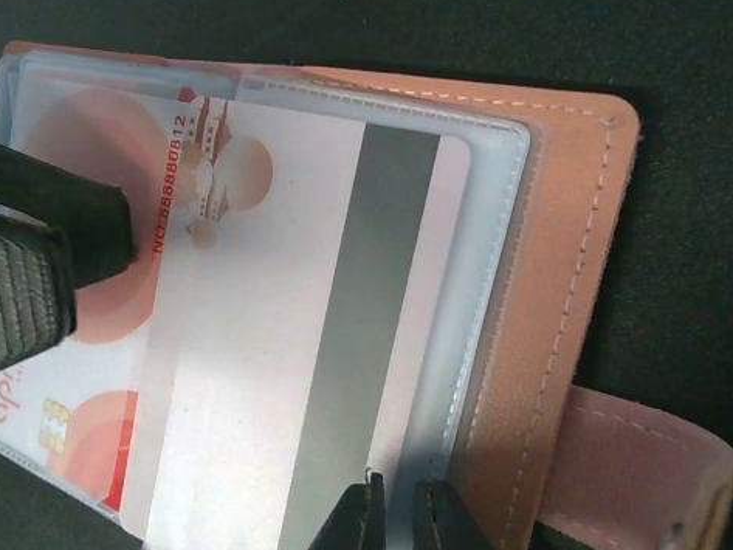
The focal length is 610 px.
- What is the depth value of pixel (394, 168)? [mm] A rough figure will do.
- Its depth is about 96 mm.
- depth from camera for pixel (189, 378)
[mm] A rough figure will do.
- Close to 116 mm.
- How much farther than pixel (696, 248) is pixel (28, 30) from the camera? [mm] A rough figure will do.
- 87 mm more distance.
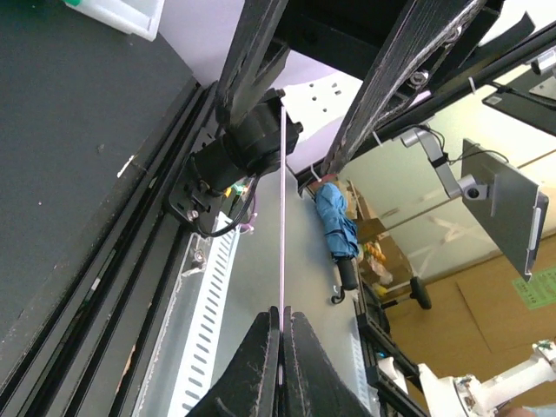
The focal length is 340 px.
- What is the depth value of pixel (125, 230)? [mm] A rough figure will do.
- Its depth is about 330 mm.
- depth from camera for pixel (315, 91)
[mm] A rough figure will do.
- Close to 397 mm.
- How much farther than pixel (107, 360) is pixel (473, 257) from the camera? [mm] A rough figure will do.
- 3413 mm more distance.
